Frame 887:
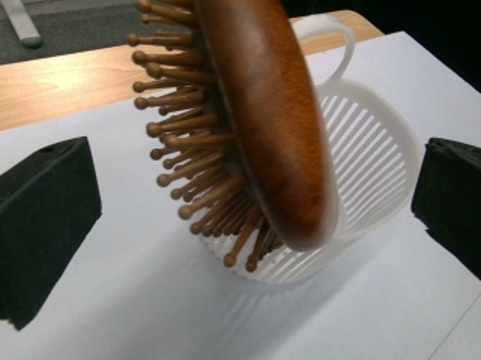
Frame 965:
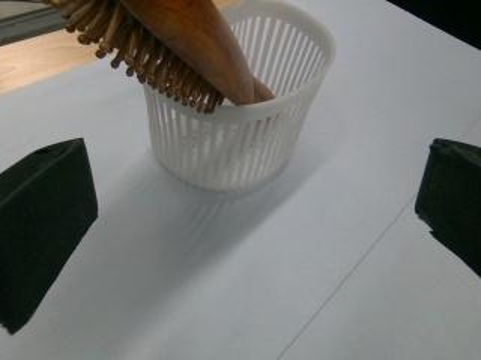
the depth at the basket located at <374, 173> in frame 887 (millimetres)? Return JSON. {"answer_mm": 234}
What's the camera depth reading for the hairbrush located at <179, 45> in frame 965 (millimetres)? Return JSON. {"answer_mm": 120}
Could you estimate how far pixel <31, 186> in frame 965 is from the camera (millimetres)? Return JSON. {"answer_mm": 63}
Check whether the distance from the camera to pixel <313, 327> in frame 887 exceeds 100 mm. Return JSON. {"answer": true}
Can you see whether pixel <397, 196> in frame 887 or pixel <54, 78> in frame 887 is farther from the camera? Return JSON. {"answer": "pixel <54, 78> in frame 887"}
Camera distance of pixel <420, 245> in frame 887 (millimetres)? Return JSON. {"answer_mm": 285}
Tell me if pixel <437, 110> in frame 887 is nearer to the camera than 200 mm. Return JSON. {"answer": false}
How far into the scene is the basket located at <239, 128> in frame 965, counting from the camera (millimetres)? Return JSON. {"answer_mm": 187}
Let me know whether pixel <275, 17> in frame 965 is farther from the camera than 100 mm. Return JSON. {"answer": true}
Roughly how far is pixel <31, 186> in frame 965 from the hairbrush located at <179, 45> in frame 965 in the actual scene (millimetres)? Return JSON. {"answer_mm": 79}
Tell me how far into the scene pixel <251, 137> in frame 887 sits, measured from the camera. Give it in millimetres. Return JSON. {"answer_mm": 56}
